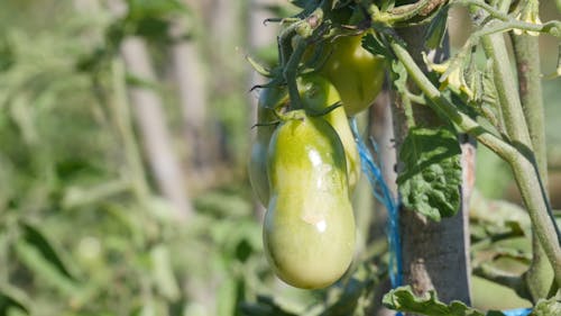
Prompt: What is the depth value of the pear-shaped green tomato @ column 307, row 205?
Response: 0.673 m

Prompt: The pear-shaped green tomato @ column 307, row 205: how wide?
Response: 0.040 m

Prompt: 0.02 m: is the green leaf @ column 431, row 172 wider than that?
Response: yes

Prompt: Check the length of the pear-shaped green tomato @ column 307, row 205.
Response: 0.083 m

